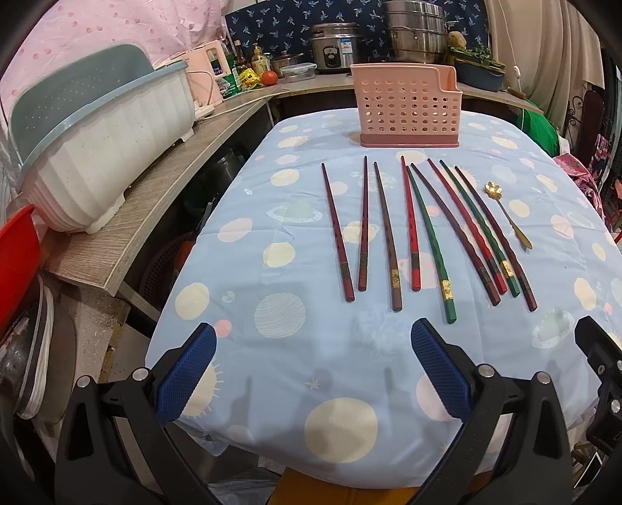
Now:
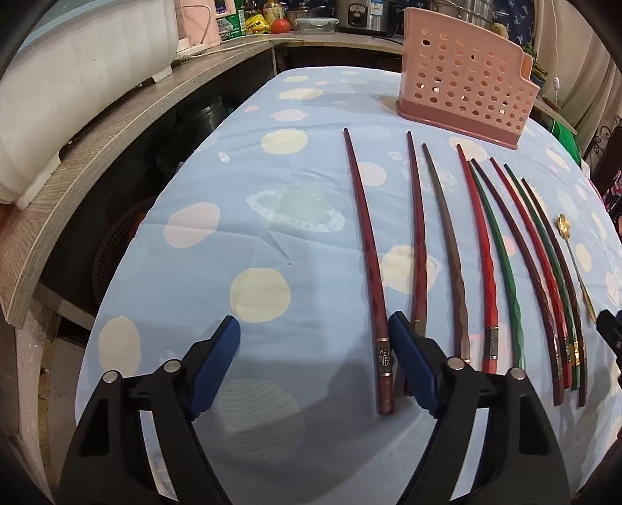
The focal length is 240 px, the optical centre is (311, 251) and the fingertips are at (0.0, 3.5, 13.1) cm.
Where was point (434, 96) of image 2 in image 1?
[381, 126]
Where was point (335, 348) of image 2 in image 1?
[320, 272]
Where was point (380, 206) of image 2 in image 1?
[343, 204]
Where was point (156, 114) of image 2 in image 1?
[197, 167]
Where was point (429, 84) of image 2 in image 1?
[375, 118]
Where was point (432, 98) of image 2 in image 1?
[381, 128]
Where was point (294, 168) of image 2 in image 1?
[293, 192]
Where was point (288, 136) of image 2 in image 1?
[287, 173]
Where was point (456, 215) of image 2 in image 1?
[392, 200]
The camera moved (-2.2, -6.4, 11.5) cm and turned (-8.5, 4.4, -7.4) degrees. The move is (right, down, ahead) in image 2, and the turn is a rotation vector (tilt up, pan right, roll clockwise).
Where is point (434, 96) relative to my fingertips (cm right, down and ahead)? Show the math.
Match in image 1: (381, 126)
Lens distortion: too large to triangulate
Estimated depth ~ 20.7 cm
Right of the camera ~ 14.2 cm
Down from the camera ~ -18.0 cm
Offset = (right, down, depth) - fingertips = (14.2, -18.0, 20.7) - (0.0, 3.5, 13.1) = (14.2, -21.5, 7.6) cm
Would the fingertips close on that exact spot? no
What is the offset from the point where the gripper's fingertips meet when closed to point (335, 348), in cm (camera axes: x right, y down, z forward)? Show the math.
Match in image 1: (320, 272)
Lens distortion: small
Without the rotation = (320, 272) rotated by (8.5, -4.4, 7.4) degrees = (301, 236)
Parallax in y = 236 - 348 = -112 px
Pixels from centre = 236 - 251 = -15 px
Depth = (focal length * move down - pixels from centre * move ahead) / parallax = (240 * (-6.4) - (-15) * 11.5) / (-112) = (-1536 - (-172.5)) / (-112) = -1363.5 / (-112) = 12.2 cm
Right of the camera ~ 1.3 cm
Down from the camera ~ 5.2 cm
Offset = (right, down, depth) - fingertips = (1.3, 5.2, 12.2) - (0.0, 3.5, 13.1) = (1.3, 1.7, -0.9) cm
Would the fingertips close on that exact spot? maybe
